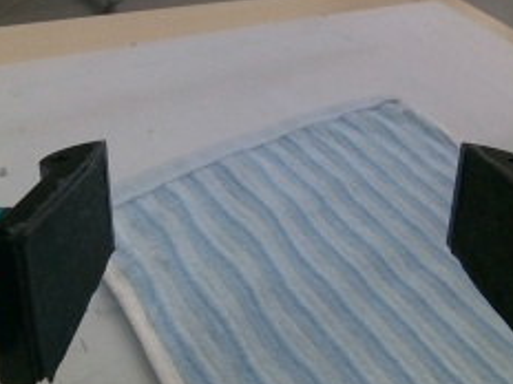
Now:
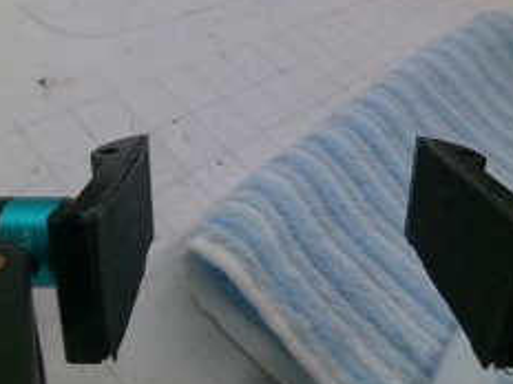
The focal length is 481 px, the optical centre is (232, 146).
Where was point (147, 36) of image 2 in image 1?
[306, 337]
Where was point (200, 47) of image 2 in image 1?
[361, 351]
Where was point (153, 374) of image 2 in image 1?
out of view
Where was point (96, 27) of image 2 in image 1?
[254, 328]
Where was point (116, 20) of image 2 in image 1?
[273, 314]
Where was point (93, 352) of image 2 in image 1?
on the gripper
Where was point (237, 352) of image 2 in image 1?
out of view
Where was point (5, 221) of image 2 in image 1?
on the gripper
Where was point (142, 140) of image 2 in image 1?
on the gripper
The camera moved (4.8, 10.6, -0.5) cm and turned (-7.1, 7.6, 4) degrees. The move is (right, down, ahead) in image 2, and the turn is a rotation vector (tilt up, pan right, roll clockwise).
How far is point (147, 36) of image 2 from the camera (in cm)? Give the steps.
In image 1: (306, 337)
Lens distortion: small
Corrected for the turn = (306, 337) rotated by (7.1, -7.6, -4) degrees = (250, 266)
Shift in y = 266 − 36 = 230 px
Pixels from centre = 266 − 146 = 120 px
Depth = (focal length × move down − pixels from centre × move ahead) / shift = (481 × 10.6 − 120 × (-0.5)) / 230 = (5098.6 − (-60)) / 230 = 5158.6 / 230 = 22.4 cm
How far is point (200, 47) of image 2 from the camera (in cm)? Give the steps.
In image 1: (361, 351)
Lens distortion: small
Corrected for the turn = (361, 351) rotated by (7.1, -7.6, -4) degrees = (302, 273)
Shift in y = 273 − 47 = 226 px
Pixels from centre = 273 − 146 = 127 px
Depth = (focal length × move down − pixels from centre × move ahead) / shift = (481 × 10.6 − 127 × (-0.5)) / 226 = (5098.6 − (-63.5)) / 226 = 5162.1 / 226 = 22.8 cm
